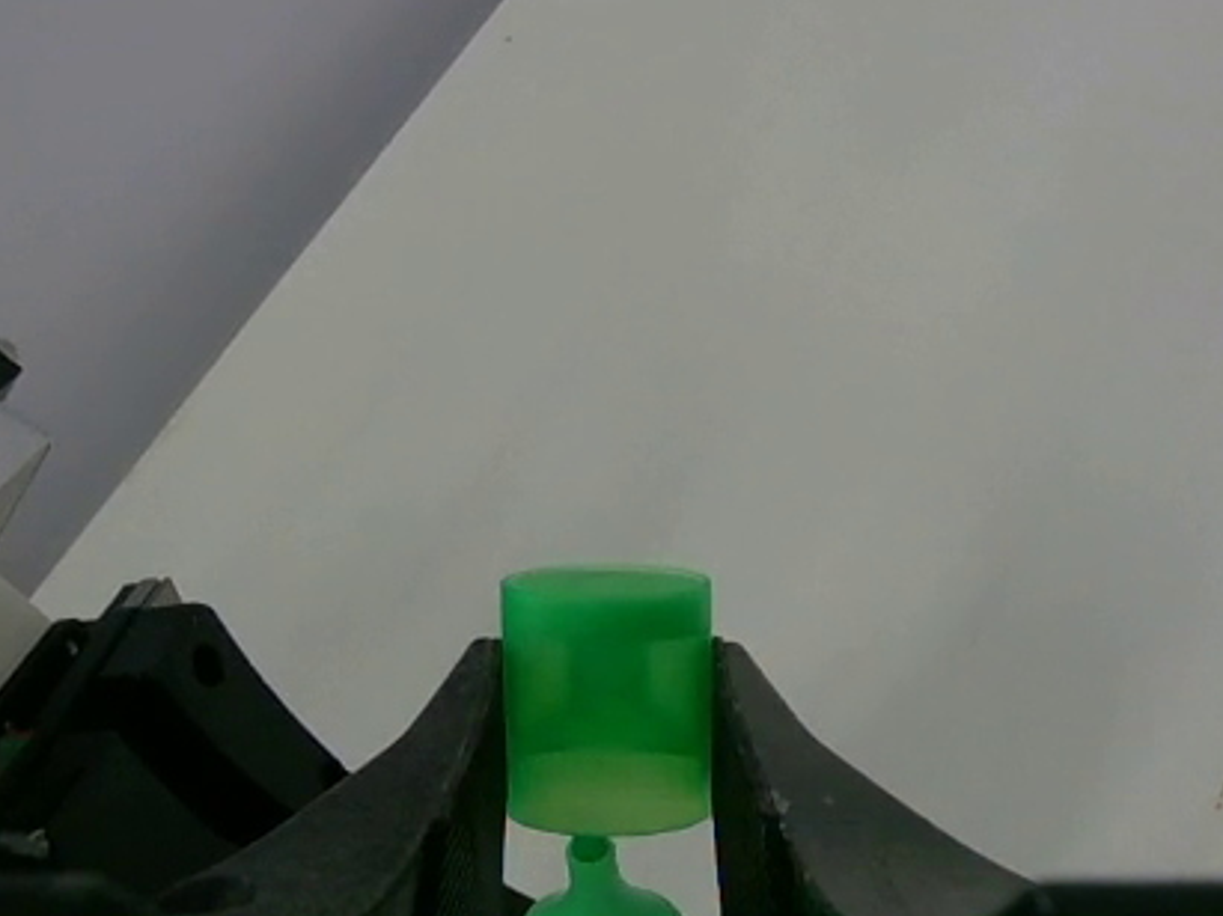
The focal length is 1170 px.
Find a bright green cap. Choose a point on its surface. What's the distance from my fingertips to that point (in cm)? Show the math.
Where the fingertips would meet: pixel (610, 674), depth ≈ 14.9 cm
Bright green cap: pixel (608, 643), depth ≈ 13.5 cm
Forward = object depth - fingertip depth = 13.5 - 14.9 = -1.4 cm
Right of the fingertips ≈ 0.0 cm
Down from the fingertips ≈ -0.5 cm
Straight-line distance = √(forward² + right² + down²) = √((-1.4)² + 0.0² + (-0.5)²) = 1.5 cm
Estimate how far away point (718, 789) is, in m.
0.129
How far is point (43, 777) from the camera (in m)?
0.165
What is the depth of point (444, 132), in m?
0.644
